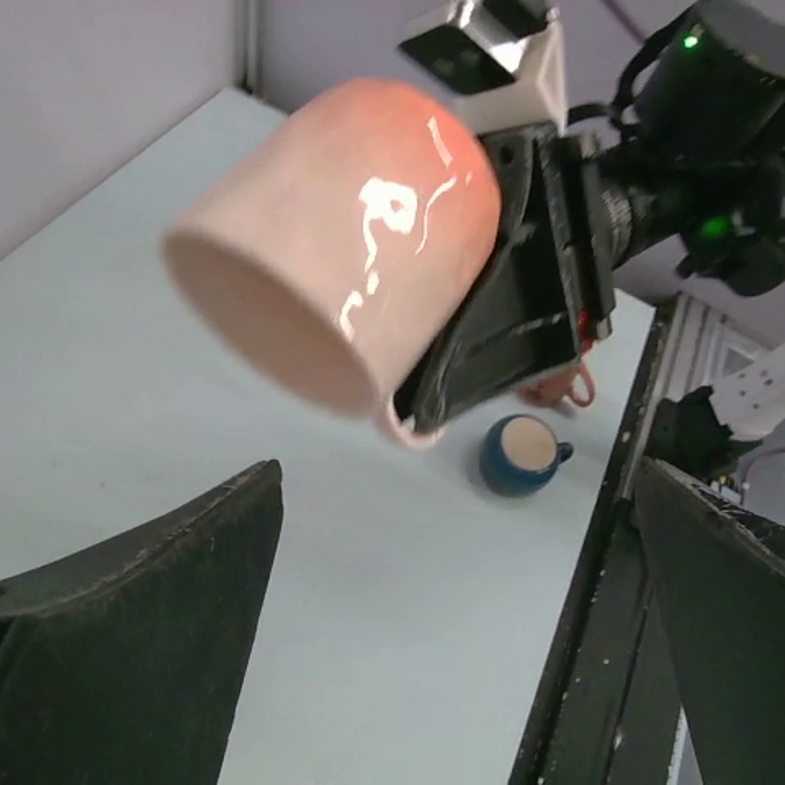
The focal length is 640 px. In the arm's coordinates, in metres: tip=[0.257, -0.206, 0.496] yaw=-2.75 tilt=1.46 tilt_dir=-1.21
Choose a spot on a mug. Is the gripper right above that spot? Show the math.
Mug: at (334, 252)
Where the gripper would land: (314, 716)
Gap right in the picture ≈ -0.035 m (as if seen from straight overhead; perspective puts the point's pixel right of the landing spot)
Gap up in the picture ≈ 0.073 m
Picture right, in the arm's axes = (cos(yaw), sin(yaw)) = (cos(-2.75), sin(-2.75)) = (-0.924, -0.382)
Picture up, in the arm's axes = (-sin(yaw), cos(yaw)) = (0.382, -0.924)
Move = gap right · picture right + gap up · picture up = -0.035 · (-0.924, -0.382) + 0.073 · (0.382, -0.924) = (0.060, -0.054) m
New position = tip + move = (0.257, -0.206) + (0.060, -0.054) = (0.317, -0.260) m
Distance to move = √(0.060² + (-0.054)²) = 0.081 m
Lined up (within 0.02 m)? 0.081 ≥ 0.02, so no
